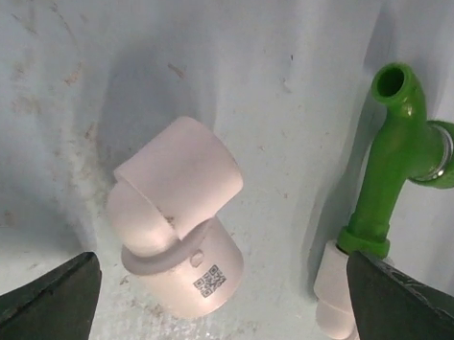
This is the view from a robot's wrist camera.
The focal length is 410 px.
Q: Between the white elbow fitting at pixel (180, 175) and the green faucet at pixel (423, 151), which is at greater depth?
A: the green faucet
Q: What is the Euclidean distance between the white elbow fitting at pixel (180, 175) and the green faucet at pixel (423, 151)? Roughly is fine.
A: 0.14 meters
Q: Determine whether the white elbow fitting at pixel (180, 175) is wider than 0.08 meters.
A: no
